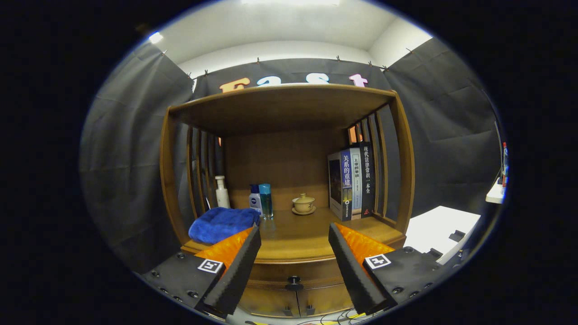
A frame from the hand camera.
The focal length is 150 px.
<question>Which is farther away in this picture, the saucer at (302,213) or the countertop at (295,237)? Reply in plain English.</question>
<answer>The saucer is deeper.</answer>
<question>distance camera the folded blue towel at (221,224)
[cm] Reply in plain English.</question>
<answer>Approximately 33.1 centimetres.</answer>
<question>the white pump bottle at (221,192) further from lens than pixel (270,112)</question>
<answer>yes</answer>
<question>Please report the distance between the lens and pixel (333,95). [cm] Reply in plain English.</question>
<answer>Estimated at 28.9 centimetres.</answer>
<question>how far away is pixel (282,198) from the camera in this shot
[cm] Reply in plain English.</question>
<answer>Depth: 61.8 centimetres.</answer>
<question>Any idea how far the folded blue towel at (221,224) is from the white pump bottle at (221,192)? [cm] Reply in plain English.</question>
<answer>They're about 18.7 centimetres apart.</answer>
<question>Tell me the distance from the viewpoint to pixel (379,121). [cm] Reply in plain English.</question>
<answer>Around 36.0 centimetres.</answer>
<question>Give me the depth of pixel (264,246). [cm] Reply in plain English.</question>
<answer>I'd estimate 31.4 centimetres.</answer>
